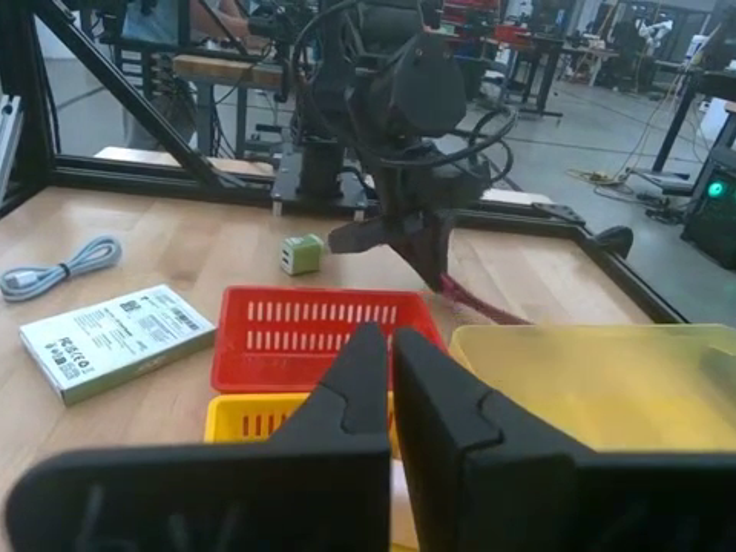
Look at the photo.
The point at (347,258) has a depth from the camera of 57.4 cm.
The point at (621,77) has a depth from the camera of 464.9 cm.
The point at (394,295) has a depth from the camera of 40.3 cm.
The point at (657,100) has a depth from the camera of 459.1 cm.
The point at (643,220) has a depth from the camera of 363.9 cm.
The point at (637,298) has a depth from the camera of 58.4 cm.
